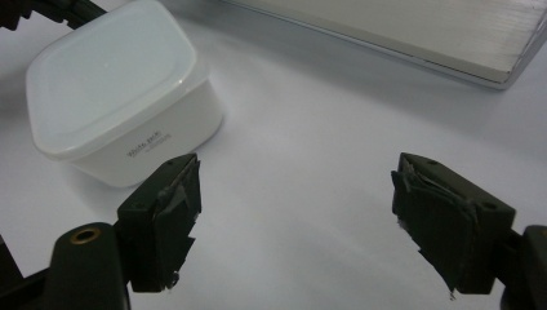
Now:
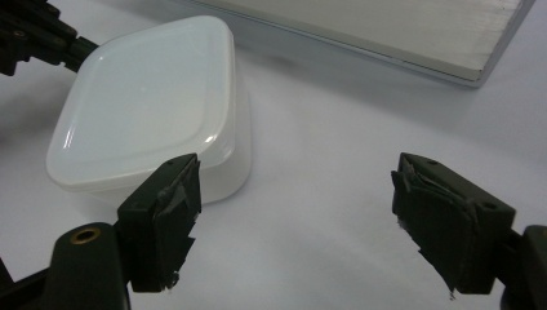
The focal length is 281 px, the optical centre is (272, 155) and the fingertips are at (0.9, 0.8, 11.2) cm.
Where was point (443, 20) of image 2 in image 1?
[468, 18]
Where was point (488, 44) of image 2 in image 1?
[517, 45]
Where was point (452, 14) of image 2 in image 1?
[477, 13]
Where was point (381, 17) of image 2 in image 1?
[402, 14]
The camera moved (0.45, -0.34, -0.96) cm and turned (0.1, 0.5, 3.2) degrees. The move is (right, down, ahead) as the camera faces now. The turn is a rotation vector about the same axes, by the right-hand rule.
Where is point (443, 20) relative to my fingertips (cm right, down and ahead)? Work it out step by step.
Match in image 1: (468, 18)
Lens distortion: small, but the shift is too small to rely on once the turn is undone
Depth ≈ 21.2 cm
Right of the camera ≈ 13.0 cm
Down from the camera ≈ -10.4 cm
Offset = (right, down, depth) - fingertips = (13.0, -10.4, 21.2) - (0.9, 0.8, 11.2) = (12.1, -11.2, 10.0) cm
Would closing now pinch that exact spot? no
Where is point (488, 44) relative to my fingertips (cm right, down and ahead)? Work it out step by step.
Match in image 1: (517, 45)
Lens distortion: small
With the camera's turn undone = (517, 45) rotated by (-0.1, -0.5, -3.2) degrees = (506, 33)
Shift in x = 506 - 488 = 18 px
Pixels from centre = 506 - 272 = 234 px
Depth = (focal length · move right - pixels from centre · move ahead) / shift = (281 · 0.45 - 234 · (-0.96)) / 18 = (126.45 - (-224.64)) / 18 = 351.09 / 18 = 19.5 cm
Right of the camera ≈ 15.2 cm
Down from the camera ≈ -7.8 cm
Offset = (right, down, depth) - fingertips = (15.2, -7.8, 19.5) - (0.9, 0.8, 11.2) = (14.3, -8.6, 8.3) cm
Would closing now pinch that exact spot? no
